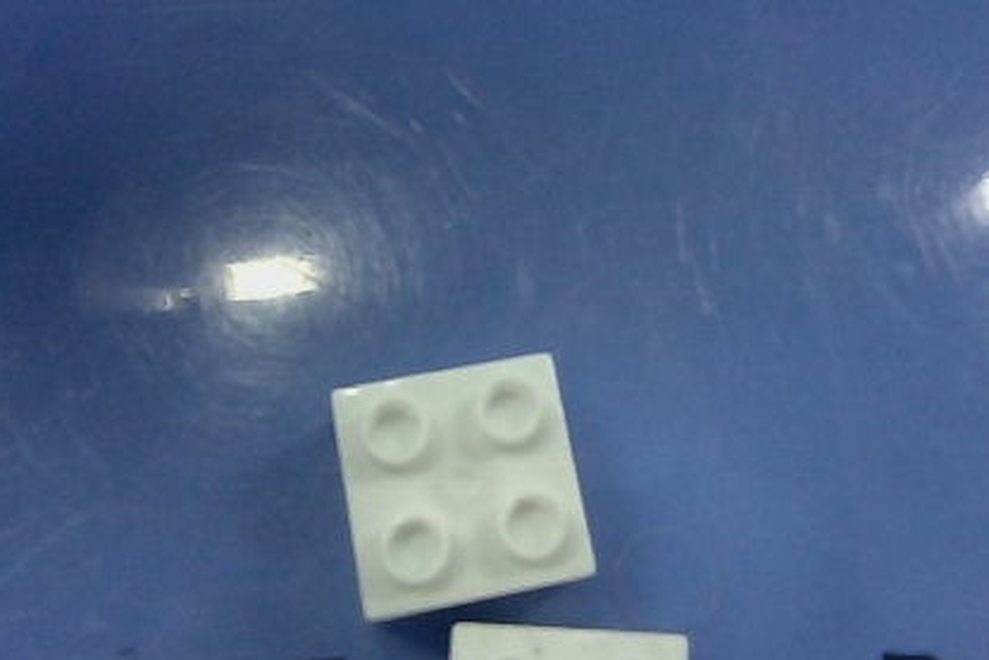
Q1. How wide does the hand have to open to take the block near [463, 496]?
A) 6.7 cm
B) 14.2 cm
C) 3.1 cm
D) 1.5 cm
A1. C) 3.1 cm

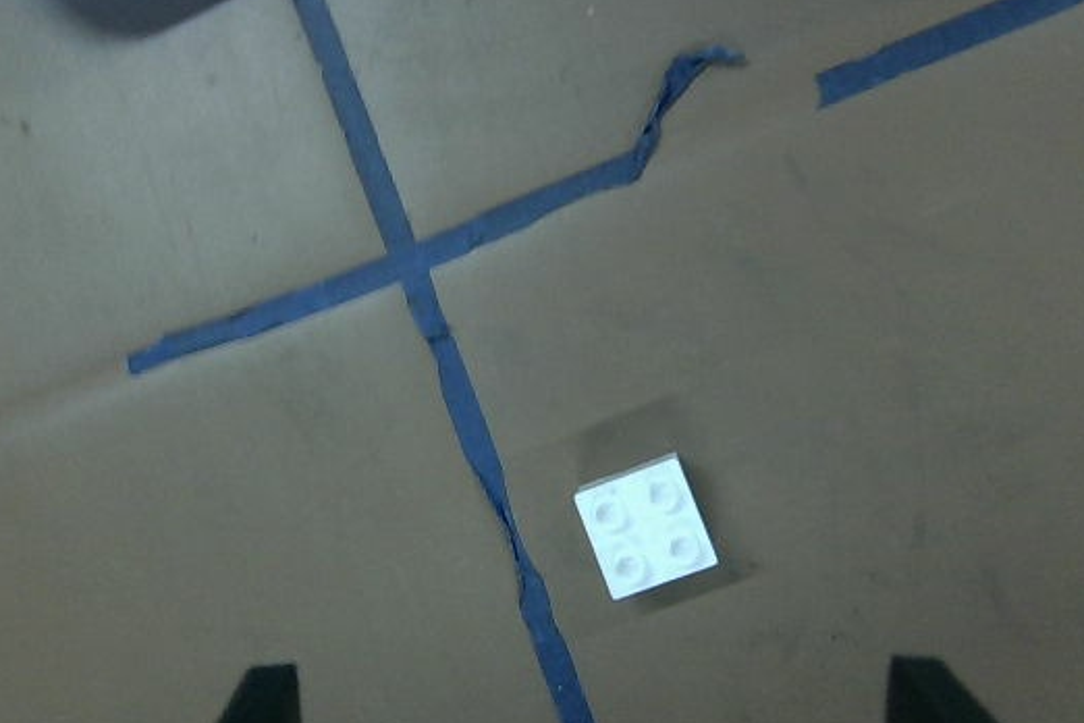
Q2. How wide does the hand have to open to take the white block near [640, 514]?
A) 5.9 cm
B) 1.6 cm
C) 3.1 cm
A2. C) 3.1 cm

